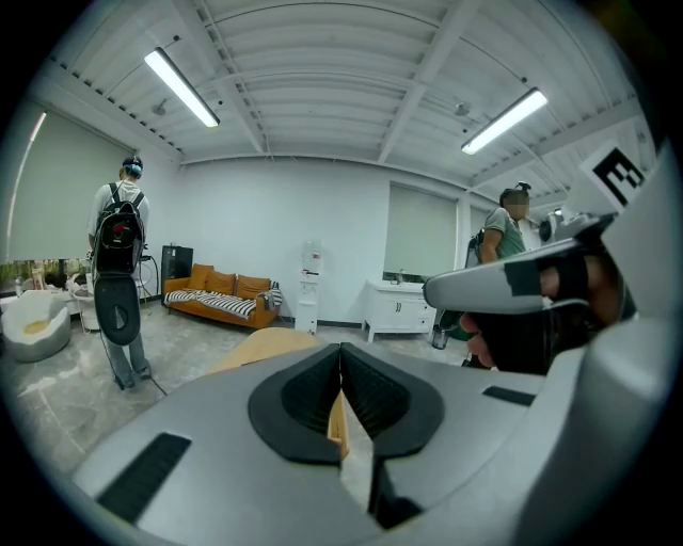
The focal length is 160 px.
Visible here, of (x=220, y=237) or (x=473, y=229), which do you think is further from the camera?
(x=473, y=229)

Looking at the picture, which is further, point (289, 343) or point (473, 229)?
point (473, 229)

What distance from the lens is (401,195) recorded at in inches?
101.93

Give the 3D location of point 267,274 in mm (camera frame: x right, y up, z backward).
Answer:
(-1089, -91, -2326)

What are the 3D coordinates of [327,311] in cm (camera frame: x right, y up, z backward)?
(-18.3, -66.8, -242.0)

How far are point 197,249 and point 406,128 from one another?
3.65 metres

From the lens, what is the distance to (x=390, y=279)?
263.8 cm

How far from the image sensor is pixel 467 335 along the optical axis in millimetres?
2000

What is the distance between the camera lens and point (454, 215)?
106.54 inches

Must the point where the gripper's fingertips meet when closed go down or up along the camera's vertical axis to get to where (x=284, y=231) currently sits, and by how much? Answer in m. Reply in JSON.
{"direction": "up", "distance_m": 0.607}

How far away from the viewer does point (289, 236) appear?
2324 millimetres

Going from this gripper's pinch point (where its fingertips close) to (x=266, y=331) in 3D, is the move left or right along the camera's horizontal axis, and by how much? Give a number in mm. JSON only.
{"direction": "left", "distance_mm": 569}

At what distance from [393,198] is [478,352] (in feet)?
9.54

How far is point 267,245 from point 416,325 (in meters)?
2.46

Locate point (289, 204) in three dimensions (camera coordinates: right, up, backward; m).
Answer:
(-0.751, 0.987, -2.303)

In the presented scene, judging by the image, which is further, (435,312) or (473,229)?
(473,229)

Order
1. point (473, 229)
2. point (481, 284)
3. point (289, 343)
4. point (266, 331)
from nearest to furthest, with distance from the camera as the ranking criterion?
point (481, 284)
point (289, 343)
point (266, 331)
point (473, 229)

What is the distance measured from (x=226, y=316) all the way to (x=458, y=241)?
4.00 metres

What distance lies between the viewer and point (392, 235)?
2595 mm

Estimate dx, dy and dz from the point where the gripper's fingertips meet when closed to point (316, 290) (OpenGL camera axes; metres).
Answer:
(-0.309, -0.240, -2.008)

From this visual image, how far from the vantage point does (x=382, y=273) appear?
2457mm

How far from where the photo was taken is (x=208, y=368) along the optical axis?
41.55 inches

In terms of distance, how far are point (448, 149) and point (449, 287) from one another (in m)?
2.94

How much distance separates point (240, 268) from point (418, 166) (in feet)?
10.90

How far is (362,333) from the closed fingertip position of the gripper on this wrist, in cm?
239.2

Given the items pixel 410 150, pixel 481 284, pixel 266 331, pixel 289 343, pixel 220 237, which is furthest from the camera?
pixel 220 237

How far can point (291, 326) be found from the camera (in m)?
2.22
